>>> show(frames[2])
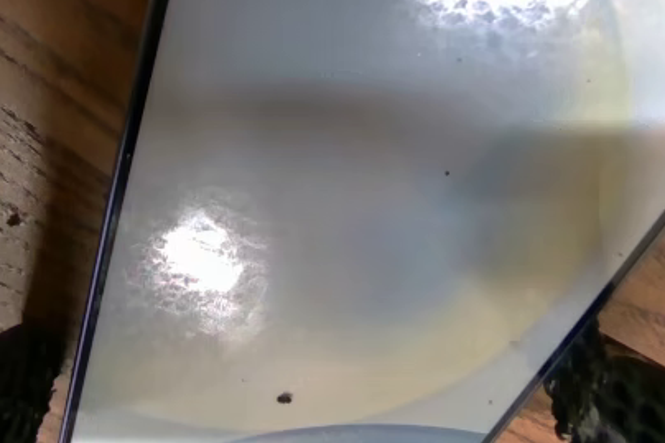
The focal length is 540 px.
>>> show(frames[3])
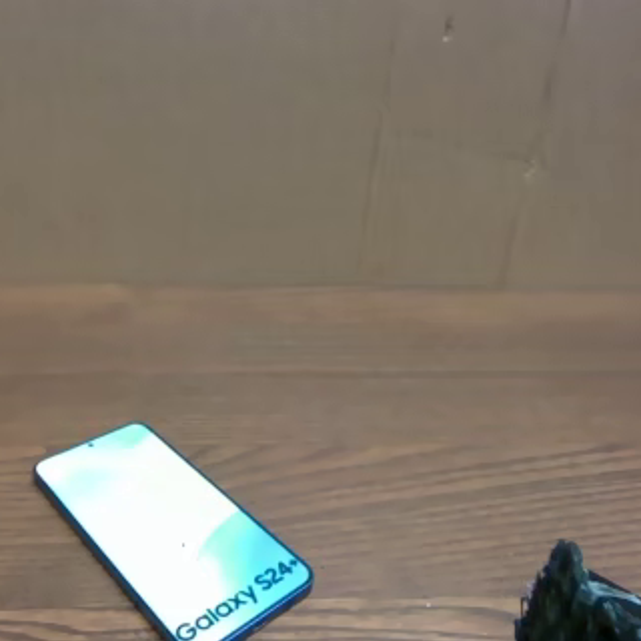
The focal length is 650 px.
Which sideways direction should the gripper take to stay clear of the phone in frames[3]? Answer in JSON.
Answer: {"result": "right"}
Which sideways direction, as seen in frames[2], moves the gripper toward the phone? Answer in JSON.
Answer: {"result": "right"}
